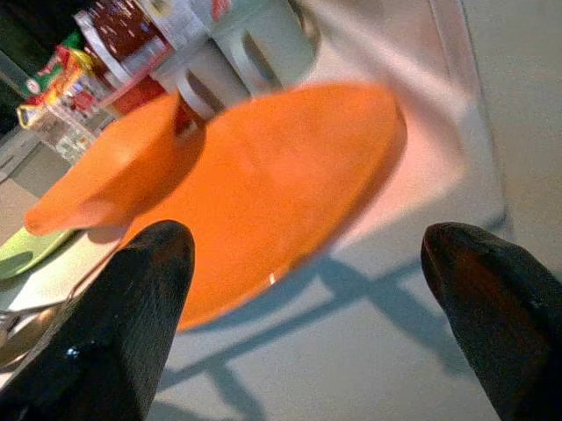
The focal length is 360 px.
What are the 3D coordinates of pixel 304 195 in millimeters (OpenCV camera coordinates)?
(14, -6, 199)

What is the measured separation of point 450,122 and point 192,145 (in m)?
0.258

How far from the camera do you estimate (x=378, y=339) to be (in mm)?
232

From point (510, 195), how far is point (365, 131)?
77 mm

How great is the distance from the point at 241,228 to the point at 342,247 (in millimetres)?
72

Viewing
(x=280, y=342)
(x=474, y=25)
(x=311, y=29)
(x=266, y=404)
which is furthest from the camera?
(x=311, y=29)

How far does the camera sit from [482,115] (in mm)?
130

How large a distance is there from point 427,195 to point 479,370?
0.090 metres

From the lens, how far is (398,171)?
0.172 metres

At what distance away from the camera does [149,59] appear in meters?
0.488

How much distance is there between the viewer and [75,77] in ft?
1.689

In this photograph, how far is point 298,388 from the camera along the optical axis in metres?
0.265

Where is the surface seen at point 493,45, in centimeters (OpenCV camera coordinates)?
(6.9, -5.2, 11.4)

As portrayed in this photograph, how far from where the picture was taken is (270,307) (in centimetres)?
18.7

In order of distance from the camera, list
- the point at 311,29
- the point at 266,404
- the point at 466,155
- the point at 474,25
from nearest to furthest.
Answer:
the point at 474,25, the point at 466,155, the point at 266,404, the point at 311,29

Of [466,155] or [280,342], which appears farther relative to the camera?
[280,342]

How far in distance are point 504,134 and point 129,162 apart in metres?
0.249

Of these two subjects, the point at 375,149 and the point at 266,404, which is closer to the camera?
the point at 375,149

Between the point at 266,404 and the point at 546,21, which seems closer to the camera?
the point at 546,21

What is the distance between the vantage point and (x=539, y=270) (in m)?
0.068

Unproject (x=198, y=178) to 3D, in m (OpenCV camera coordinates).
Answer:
(-0.070, -0.024, 0.306)

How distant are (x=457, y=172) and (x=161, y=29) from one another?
0.379 meters

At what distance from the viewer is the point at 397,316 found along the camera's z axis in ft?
0.707
